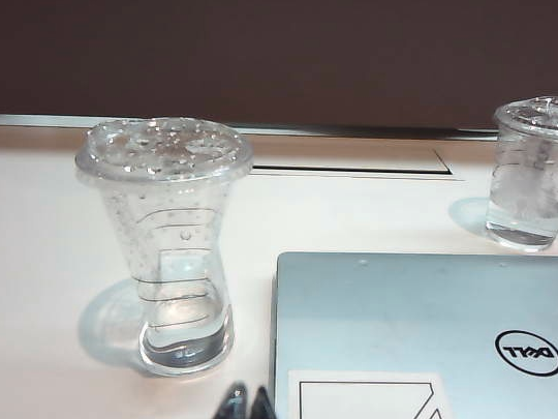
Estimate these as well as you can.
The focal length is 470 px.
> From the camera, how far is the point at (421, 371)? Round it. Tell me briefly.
29cm from the camera.
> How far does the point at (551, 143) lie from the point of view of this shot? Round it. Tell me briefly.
Approximately 39cm.
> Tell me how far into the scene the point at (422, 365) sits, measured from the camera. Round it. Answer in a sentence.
It's roughly 29cm from the lens.
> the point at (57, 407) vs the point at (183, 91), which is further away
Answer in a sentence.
The point at (183, 91) is further away.
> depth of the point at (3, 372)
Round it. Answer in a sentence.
Its depth is about 31cm.
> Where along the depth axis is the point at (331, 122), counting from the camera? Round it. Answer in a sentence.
Its depth is about 72cm.
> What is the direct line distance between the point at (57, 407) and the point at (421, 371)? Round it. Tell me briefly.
roughly 22cm
